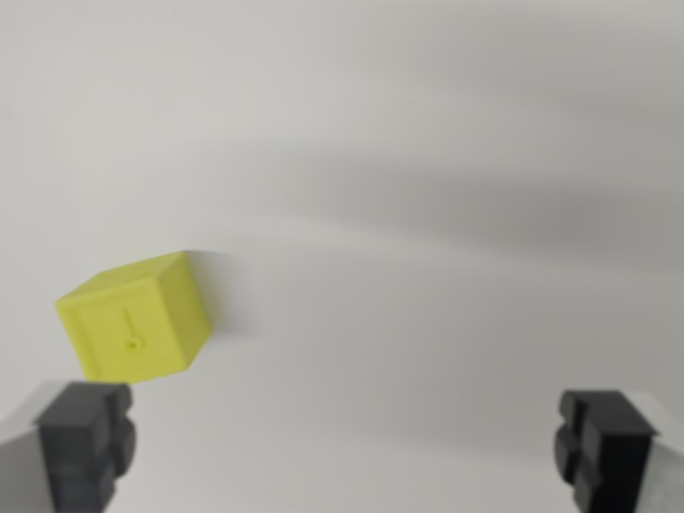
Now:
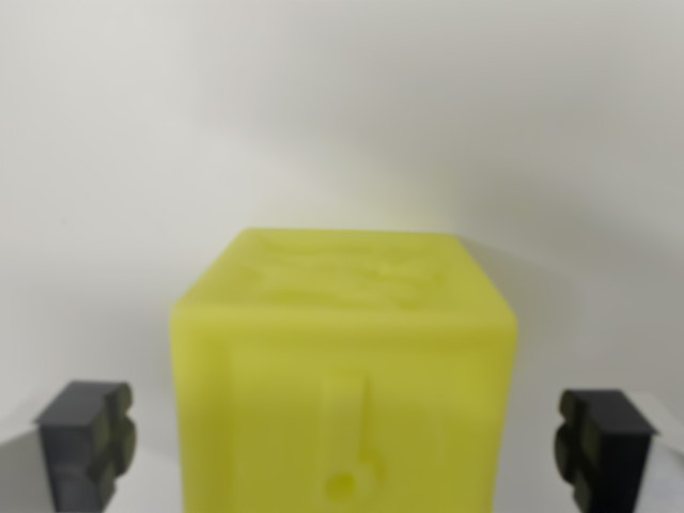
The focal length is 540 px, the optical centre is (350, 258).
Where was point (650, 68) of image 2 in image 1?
[223, 166]
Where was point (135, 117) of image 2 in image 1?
[39, 241]
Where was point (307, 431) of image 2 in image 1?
[107, 330]
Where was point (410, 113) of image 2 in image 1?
[141, 209]
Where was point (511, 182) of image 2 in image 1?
[191, 222]
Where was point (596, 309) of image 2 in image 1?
[249, 261]
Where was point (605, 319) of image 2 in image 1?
[255, 264]
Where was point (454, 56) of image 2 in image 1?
[148, 184]
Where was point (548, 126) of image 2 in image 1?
[195, 198]
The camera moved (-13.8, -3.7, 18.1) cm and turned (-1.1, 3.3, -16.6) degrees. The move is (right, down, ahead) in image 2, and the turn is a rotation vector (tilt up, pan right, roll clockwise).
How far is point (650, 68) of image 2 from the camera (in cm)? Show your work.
Match in image 1: (223, 166)
Lens distortion: small
With the camera's turn undone = (223, 166) rotated by (1.1, -3.3, 16.6) degrees = (223, 116)
Shift in x = 223 - 650 = -427 px
Pixels from centre = 223 - 350 = -127 px
Depth = (focal length × move right - pixels from centre × move ahead) / shift = (540 × (-13.8) - (-127) × 18.1) / (-427) = (-7452 - (-2298.7)) / (-427) = -5153.3 / (-427) = 12.1 cm
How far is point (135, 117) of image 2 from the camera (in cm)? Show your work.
Match in image 1: (39, 241)
Lens distortion: small
With the camera's turn undone = (39, 241) rotated by (1.1, -3.3, 16.6) degrees = (16, 134)
Shift in x = 16 - 135 = -119 px
Pixels from centre = 16 - 350 = -334 px
Depth = (focal length × move right - pixels from centre × move ahead) / shift = (540 × (-13.8) - (-334) × 18.1) / (-119) = (-7452 - (-6045.4)) / (-119) = -1406.6 / (-119) = 11.8 cm
